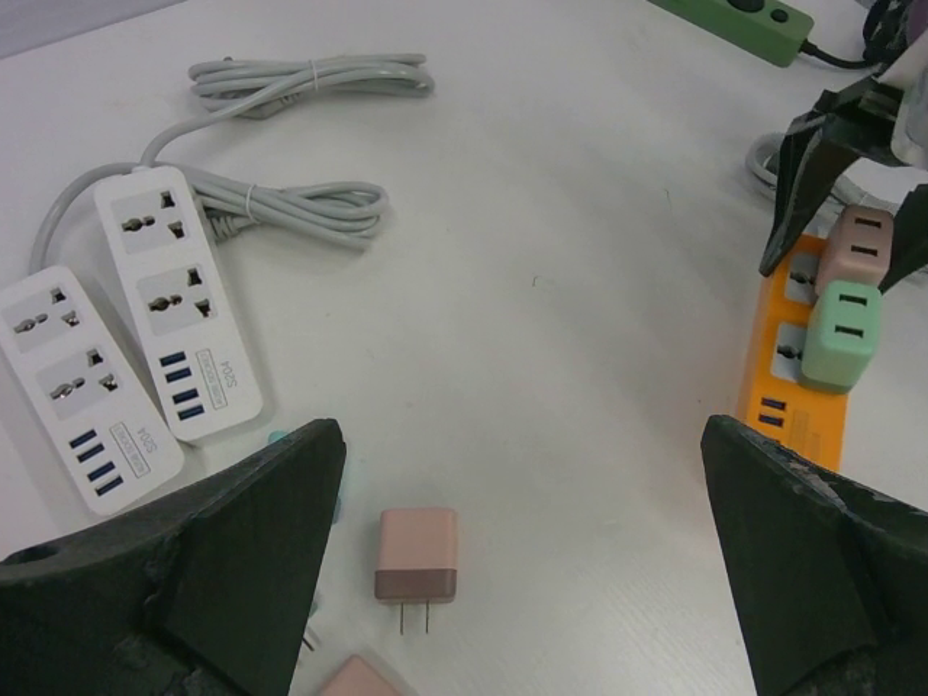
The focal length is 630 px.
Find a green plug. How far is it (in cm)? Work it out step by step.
Pixel: (843, 329)
Edges: (831, 390), (853, 283)
Span in pixels = sqrt((853 - 831)**2 + (390 - 283)**2) = 109 px
Real span ~ 5.4 cm
Depth = focal length * real span / span in pixels = 630 * 5.4 / 109 = 31.2 cm
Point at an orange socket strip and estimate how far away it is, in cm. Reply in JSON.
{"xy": [795, 413], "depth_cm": 32.2}
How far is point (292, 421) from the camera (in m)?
0.370
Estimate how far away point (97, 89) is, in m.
0.472
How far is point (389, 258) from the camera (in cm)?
43.1
